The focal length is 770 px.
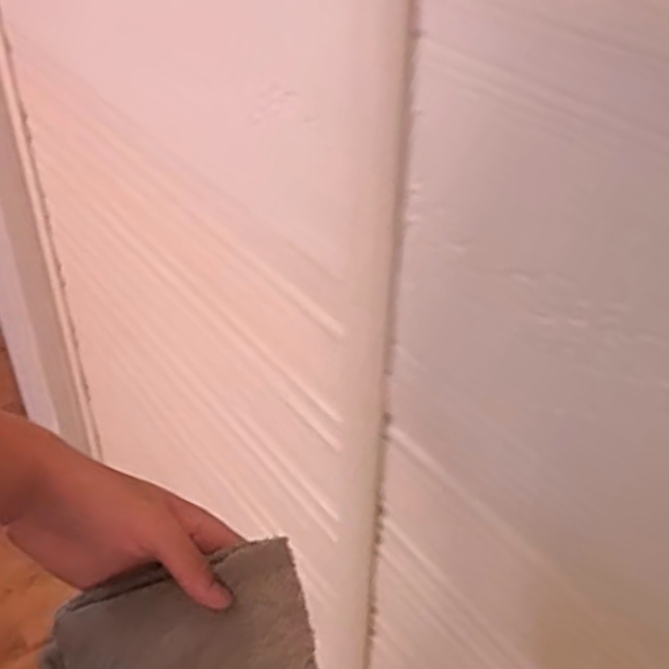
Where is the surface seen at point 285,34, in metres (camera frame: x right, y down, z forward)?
(-0.030, -0.207, 0.582)

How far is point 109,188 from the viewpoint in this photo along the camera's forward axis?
3.370 ft

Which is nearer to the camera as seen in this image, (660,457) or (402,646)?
(660,457)

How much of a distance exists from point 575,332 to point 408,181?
146mm

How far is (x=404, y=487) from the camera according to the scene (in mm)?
551

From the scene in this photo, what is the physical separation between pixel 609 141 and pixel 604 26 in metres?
0.043

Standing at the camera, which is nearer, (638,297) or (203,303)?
(638,297)

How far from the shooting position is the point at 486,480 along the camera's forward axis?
46.1cm

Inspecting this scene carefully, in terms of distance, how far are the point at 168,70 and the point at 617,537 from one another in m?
0.598

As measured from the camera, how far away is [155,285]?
0.975 m

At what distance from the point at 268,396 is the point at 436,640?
328 mm

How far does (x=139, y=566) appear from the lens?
429mm

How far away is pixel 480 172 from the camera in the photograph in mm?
395

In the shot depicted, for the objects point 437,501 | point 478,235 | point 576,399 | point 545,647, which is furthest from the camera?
point 437,501

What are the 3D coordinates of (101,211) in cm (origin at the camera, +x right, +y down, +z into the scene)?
(-29.6, -15.3, 108.9)

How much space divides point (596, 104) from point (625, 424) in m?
0.141

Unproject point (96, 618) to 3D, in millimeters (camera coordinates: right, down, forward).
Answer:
(-132, 159, 436)

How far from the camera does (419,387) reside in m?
0.497

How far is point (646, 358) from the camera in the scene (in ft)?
1.075

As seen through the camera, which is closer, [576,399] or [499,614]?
[576,399]

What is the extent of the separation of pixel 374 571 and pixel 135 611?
0.844 ft

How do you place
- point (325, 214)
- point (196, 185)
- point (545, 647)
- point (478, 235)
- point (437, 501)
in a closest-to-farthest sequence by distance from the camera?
point (478, 235), point (545, 647), point (437, 501), point (325, 214), point (196, 185)

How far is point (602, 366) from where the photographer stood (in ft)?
1.136
